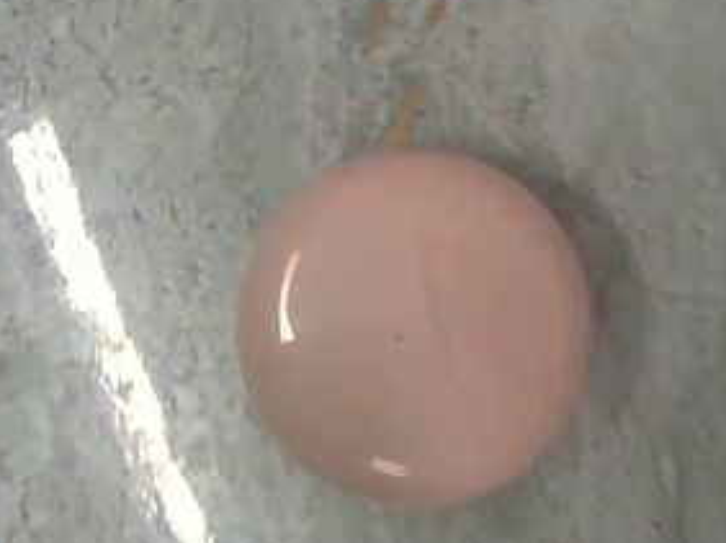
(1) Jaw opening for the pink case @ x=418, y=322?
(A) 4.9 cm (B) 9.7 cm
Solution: (A)
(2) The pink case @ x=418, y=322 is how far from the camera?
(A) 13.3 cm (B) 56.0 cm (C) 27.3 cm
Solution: (A)
